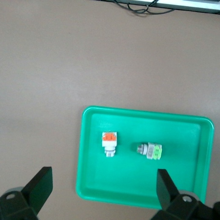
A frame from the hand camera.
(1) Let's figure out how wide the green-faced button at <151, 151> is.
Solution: 4.1 centimeters
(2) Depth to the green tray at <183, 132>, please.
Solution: 47.4 centimeters
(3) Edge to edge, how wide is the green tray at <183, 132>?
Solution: 33.8 centimeters
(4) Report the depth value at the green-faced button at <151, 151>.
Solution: 45.0 centimeters
